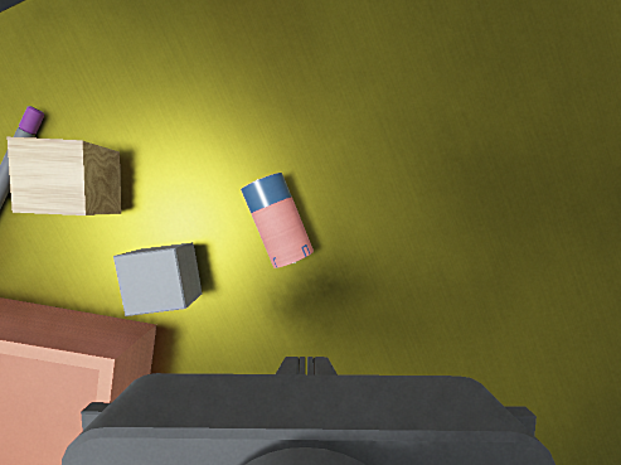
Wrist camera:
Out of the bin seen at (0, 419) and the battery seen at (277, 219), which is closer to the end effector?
battery
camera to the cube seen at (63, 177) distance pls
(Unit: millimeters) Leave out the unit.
181
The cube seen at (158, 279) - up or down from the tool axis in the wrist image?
up
